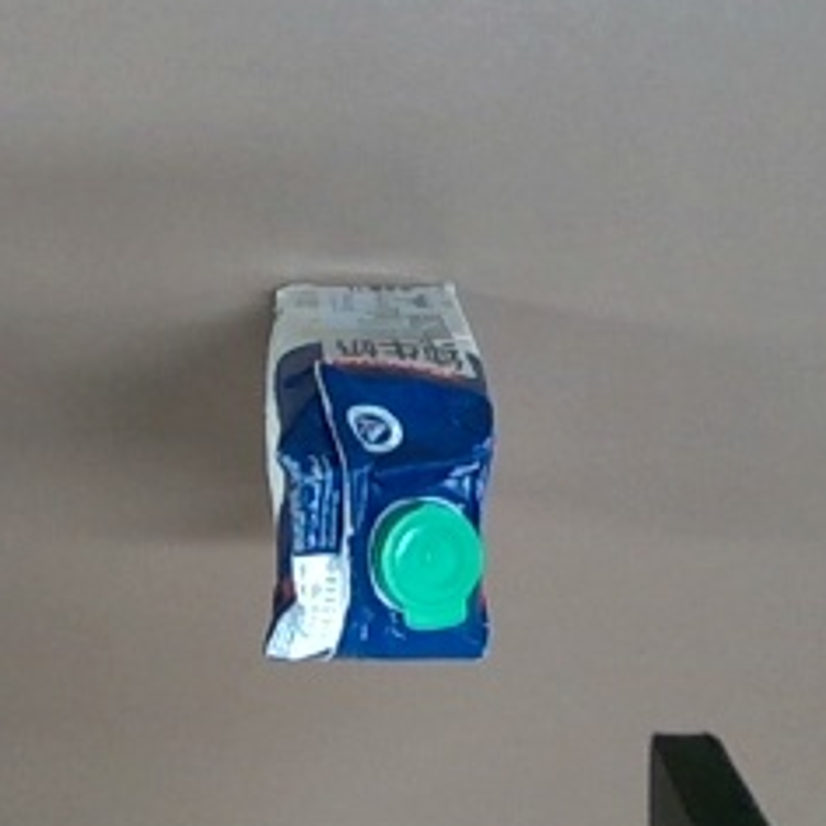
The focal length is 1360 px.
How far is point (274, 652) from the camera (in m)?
0.392
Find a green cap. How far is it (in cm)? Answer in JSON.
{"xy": [421, 540], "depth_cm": 38.5}
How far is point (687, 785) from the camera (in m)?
0.139
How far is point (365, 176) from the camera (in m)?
0.565
